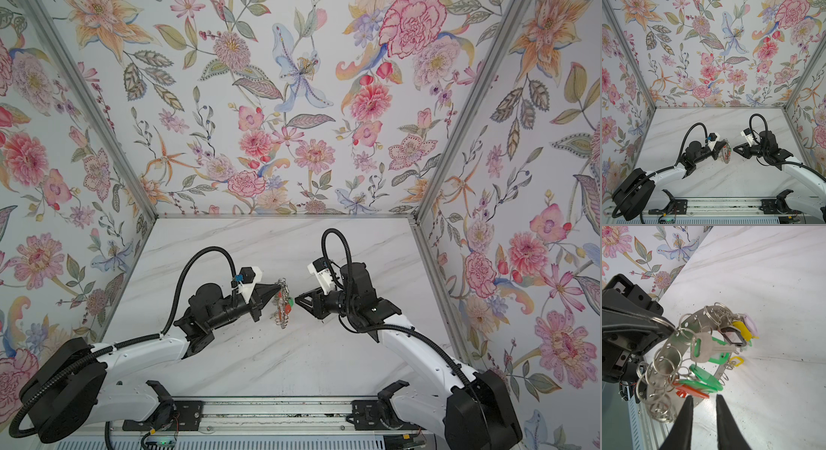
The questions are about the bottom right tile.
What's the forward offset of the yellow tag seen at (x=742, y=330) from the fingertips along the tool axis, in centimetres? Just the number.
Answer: 6.1
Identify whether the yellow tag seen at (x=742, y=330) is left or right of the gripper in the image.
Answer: right
